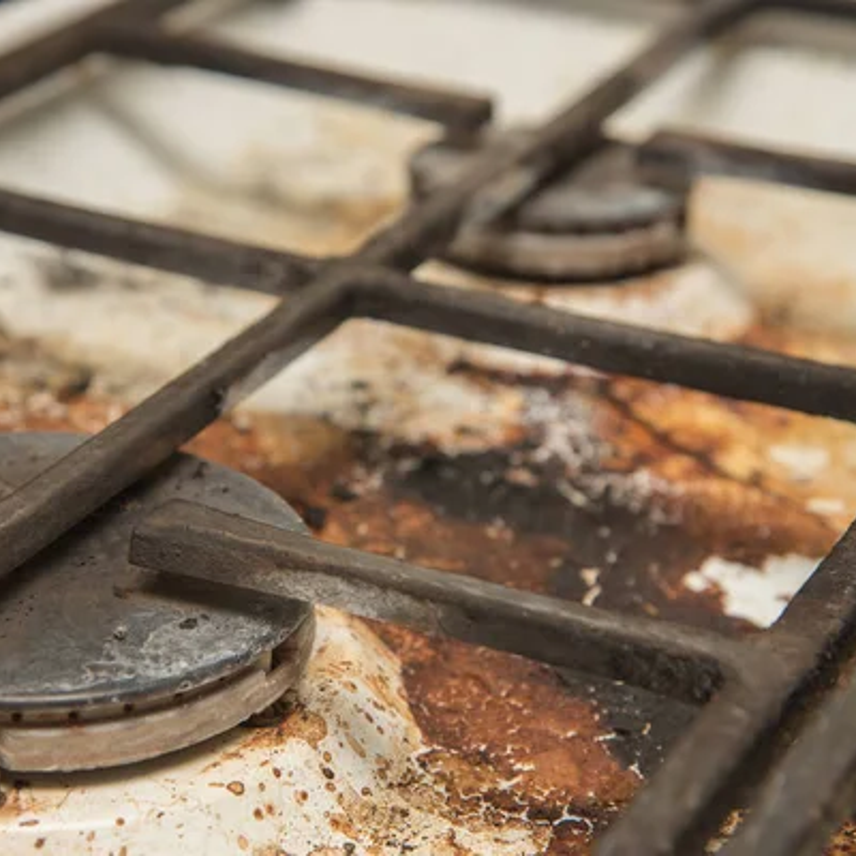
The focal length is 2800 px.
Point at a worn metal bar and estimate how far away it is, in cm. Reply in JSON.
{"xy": [437, 600], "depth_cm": 34.7}
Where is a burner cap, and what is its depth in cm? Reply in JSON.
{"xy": [37, 623], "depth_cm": 36.7}
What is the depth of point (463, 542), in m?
0.44
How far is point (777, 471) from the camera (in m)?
0.46
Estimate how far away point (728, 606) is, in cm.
42.3
